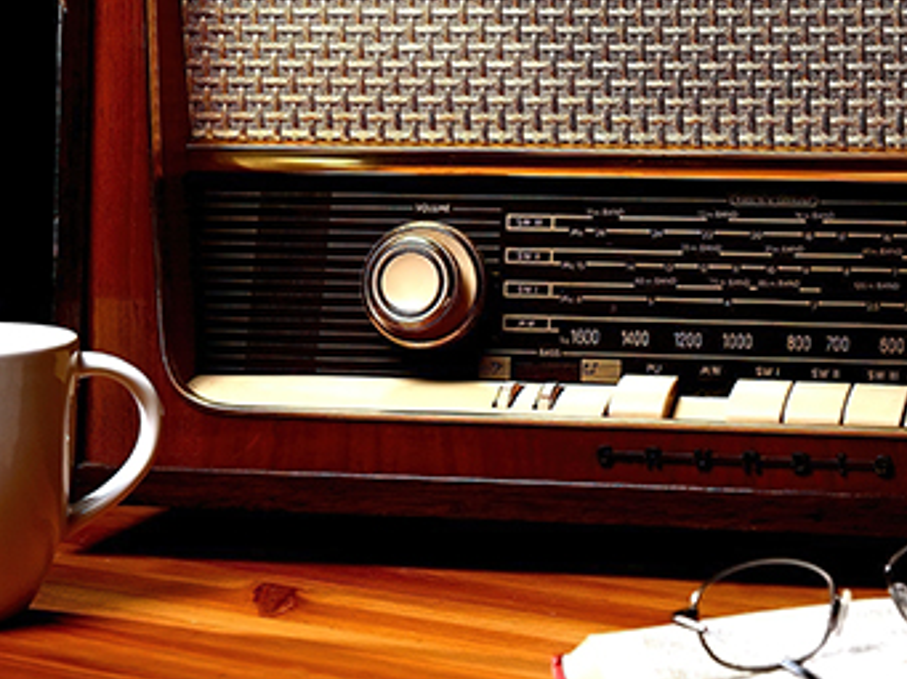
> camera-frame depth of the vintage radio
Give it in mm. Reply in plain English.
About 1020 millimeters from the camera.
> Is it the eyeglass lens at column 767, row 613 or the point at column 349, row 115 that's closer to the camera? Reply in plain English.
Looks like the eyeglass lens at column 767, row 613.
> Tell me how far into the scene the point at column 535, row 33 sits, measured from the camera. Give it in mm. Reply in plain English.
It's 1035 millimeters away.
